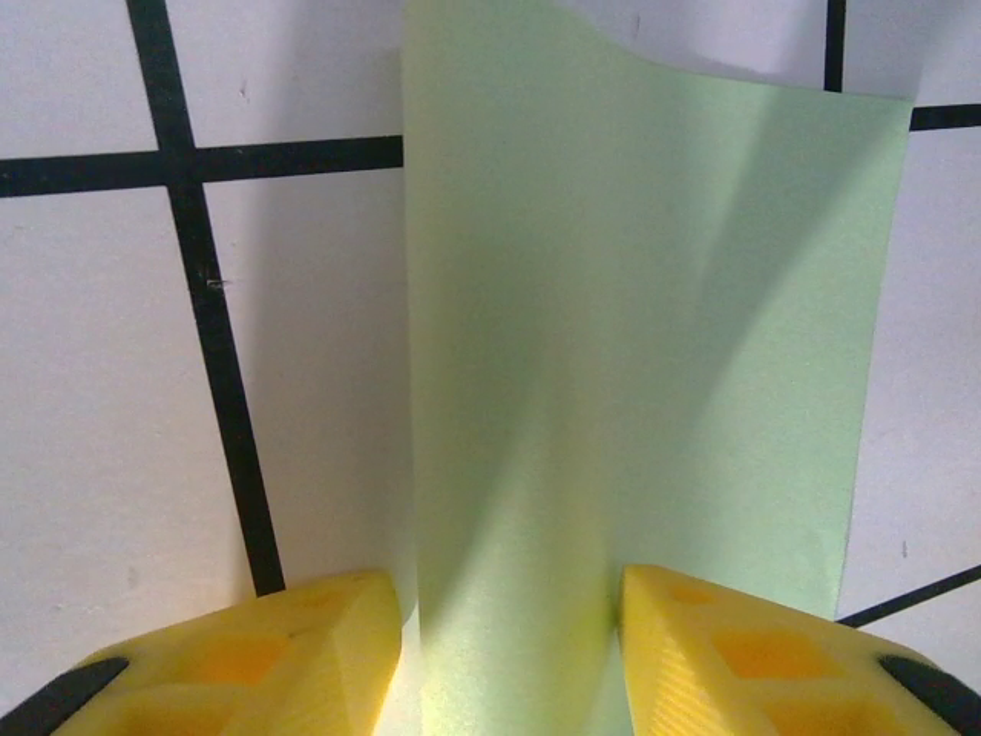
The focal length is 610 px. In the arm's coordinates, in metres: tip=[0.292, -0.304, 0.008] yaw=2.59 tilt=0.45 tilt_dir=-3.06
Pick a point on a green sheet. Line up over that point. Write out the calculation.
Green sheet: pixel (649, 244)
Spot straight below the gripper: (496, 592)
Error right in the image ≈ 0.025 m
Error up in the image ≈ 0.053 m
Image right, in the arm's axes = (cos(yaw), sin(yaw)) = (cos(2.59), sin(2.59)) = (-0.852, 0.524)
Image up, in the arm's axes = (-sin(yaw), cos(yaw)) = (-0.524, -0.852)
Move = error right · image right + error up · image up = 0.025 · (-0.852, 0.524) + 0.053 · (-0.524, -0.852) = (-0.049, -0.032) m
Target = tip + move = (0.292, -0.304) + (-0.049, -0.032) = (0.243, -0.336) m
Length of the move = √((-0.049)² + (-0.032)²) = 0.059 m
Already lined up (within 0.02 m)? 0.059 ≥ 0.02, so no
